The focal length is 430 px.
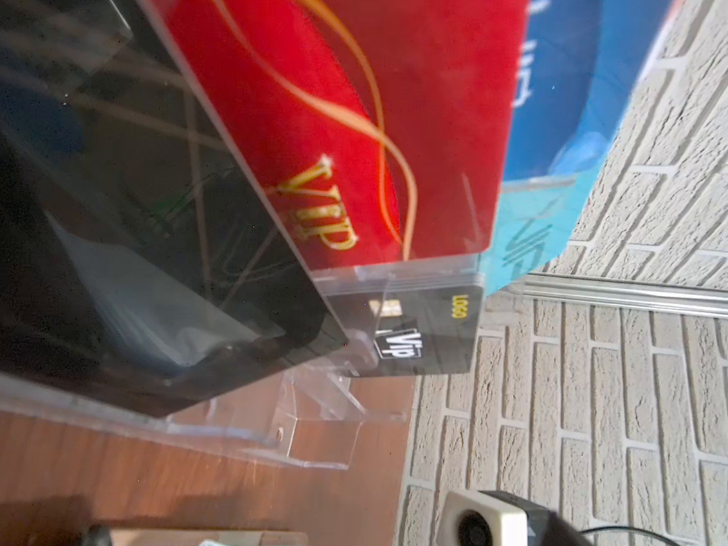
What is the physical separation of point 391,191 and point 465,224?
2.0 centimetres

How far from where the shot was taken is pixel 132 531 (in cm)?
10.0

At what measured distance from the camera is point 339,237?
9.8 centimetres

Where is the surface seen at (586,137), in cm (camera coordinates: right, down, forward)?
(4.8, -2.7, 10.0)

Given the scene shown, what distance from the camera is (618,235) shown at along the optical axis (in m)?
0.72

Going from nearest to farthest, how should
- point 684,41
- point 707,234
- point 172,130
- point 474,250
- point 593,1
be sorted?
point 172,130 → point 593,1 → point 474,250 → point 684,41 → point 707,234

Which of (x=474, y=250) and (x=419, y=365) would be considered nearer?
(x=474, y=250)

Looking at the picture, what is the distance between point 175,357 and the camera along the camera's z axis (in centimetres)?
7.5

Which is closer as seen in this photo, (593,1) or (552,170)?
(593,1)

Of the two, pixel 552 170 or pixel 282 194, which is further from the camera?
pixel 552 170

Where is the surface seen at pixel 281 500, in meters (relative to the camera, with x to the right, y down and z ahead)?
(-0.040, 0.101, 0.198)

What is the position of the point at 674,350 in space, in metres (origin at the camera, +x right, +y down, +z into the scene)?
(0.519, 0.126, 0.773)

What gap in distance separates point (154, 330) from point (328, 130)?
41 millimetres

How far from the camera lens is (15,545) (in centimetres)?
7.2

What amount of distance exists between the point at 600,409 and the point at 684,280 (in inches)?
9.80

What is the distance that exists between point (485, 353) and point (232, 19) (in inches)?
32.30

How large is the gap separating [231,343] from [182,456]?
0.06m

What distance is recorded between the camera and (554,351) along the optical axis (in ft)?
2.63

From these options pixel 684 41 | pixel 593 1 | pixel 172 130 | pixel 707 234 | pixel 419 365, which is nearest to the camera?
pixel 172 130

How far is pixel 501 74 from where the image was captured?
6.3cm

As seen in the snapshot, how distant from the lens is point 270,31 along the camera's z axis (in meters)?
0.06

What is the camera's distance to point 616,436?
0.72 metres
